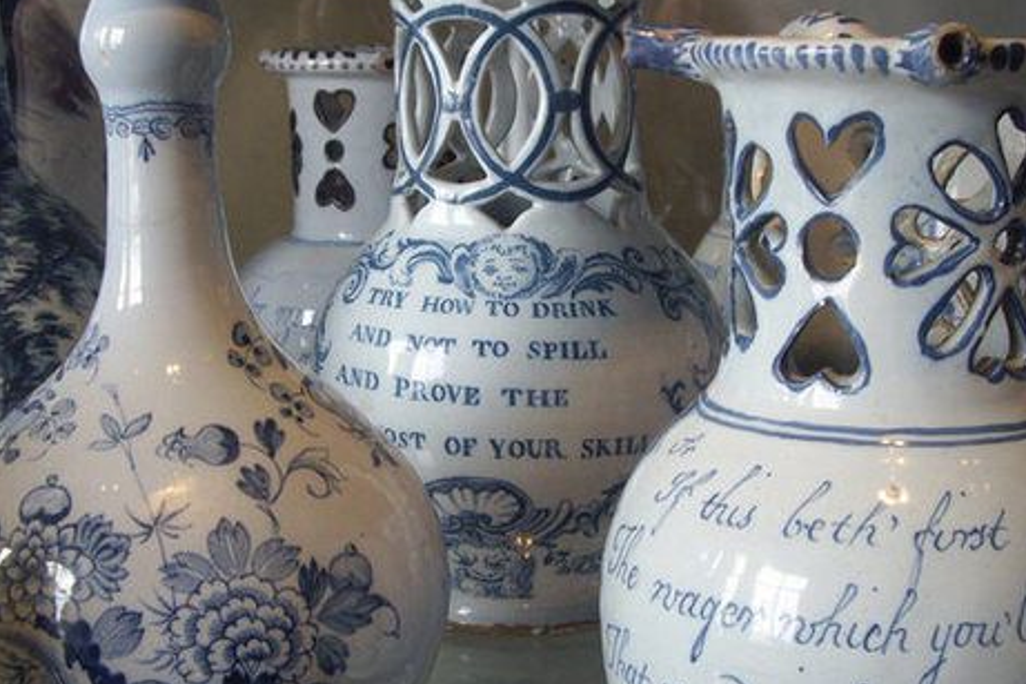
**Question:** i need the depth for the heart-shaped cutout at <835, 150>
**Answer:** 675 millimeters

**Question:** i need the depth for the flower-shaped cutout at <987, 250>
**Answer:** 602 millimeters

**Question:** i need the depth for the background vase at <181, 480>
**Answer:** 618 millimeters

